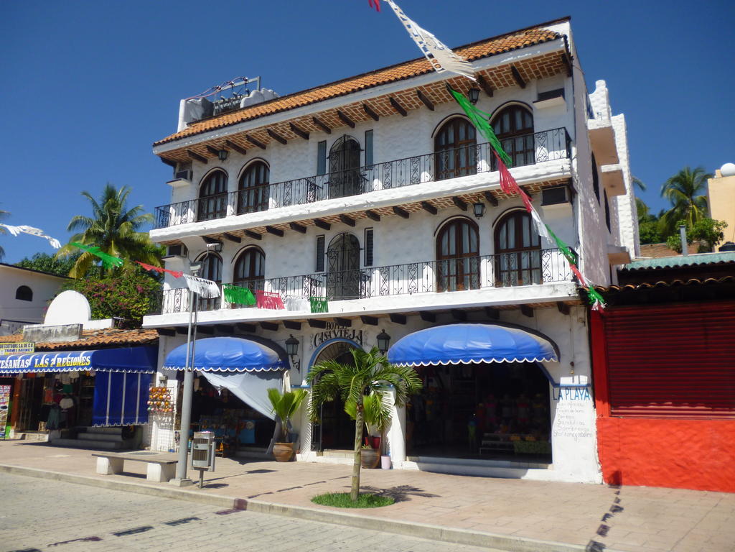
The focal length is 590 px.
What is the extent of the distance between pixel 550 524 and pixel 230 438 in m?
12.1

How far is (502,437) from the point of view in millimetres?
16141

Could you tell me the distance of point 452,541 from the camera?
844cm

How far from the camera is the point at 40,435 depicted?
2333 cm

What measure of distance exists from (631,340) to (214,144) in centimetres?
1469

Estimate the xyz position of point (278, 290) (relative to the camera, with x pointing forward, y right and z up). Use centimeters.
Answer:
(1889, -287, -45)

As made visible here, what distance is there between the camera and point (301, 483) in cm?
1308

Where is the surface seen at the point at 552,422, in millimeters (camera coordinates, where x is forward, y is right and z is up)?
(14023, 4409, -3484)

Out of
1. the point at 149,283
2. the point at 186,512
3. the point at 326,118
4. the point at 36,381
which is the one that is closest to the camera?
the point at 186,512

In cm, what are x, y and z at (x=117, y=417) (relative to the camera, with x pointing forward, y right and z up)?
(1953, -831, -469)

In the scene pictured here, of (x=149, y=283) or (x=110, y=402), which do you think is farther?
(x=149, y=283)

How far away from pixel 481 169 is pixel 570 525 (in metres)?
9.73

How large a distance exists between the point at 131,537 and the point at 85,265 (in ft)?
102

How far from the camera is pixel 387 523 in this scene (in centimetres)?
902

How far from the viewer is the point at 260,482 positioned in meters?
13.1

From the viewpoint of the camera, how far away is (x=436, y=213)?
16750 mm

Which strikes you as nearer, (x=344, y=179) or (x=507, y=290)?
(x=507, y=290)

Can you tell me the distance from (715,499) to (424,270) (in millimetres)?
8528

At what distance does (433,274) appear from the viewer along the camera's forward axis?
53.6 ft

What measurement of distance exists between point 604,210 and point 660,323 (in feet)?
24.4

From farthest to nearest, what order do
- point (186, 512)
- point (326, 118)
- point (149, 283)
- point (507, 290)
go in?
1. point (149, 283)
2. point (326, 118)
3. point (507, 290)
4. point (186, 512)

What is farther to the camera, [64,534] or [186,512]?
[186,512]

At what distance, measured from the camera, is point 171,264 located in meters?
21.7
